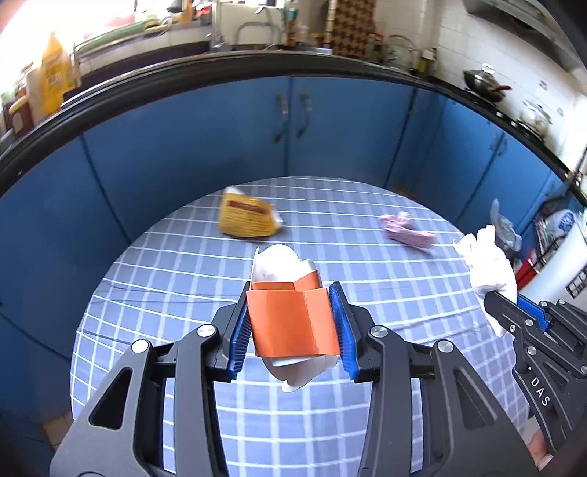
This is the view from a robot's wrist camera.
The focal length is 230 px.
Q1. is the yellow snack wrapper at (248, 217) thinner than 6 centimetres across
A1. yes

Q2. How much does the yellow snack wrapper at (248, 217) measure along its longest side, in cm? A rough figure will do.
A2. That's around 7 centimetres.

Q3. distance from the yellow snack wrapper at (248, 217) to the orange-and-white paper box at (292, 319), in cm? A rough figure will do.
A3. ~17 centimetres

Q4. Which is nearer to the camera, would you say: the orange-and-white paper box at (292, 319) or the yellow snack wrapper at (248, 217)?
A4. The nearer one is the orange-and-white paper box.

